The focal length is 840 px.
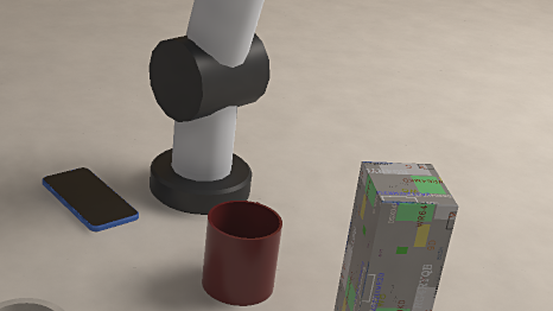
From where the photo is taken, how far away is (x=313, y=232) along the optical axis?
1049 millimetres

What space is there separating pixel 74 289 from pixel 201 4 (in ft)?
1.148

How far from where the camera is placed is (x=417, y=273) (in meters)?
0.730

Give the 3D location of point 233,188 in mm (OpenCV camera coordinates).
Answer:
(-55, 41, 1055)

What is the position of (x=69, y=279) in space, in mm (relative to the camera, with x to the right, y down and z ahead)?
(-226, 136, 898)

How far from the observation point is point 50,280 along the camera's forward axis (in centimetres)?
89.2

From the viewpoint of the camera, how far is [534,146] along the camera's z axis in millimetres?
1359

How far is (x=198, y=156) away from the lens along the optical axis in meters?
1.043

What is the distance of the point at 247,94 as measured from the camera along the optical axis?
1.029m

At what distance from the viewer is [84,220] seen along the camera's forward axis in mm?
995

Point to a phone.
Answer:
(90,200)

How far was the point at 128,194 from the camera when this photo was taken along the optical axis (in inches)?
42.43
